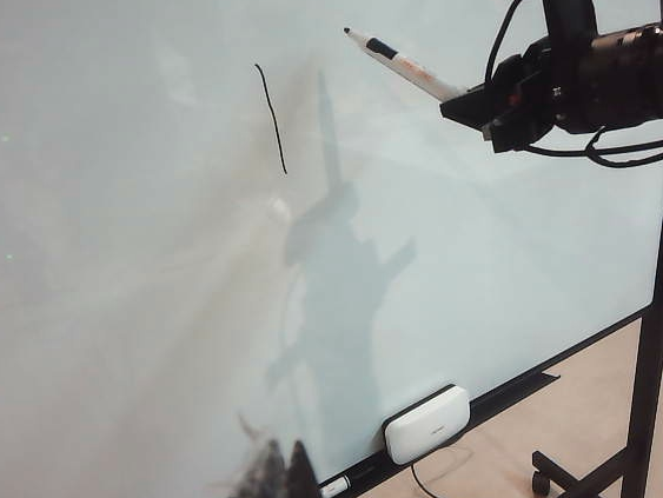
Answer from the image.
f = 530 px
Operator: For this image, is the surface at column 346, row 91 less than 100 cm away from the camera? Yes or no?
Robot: yes
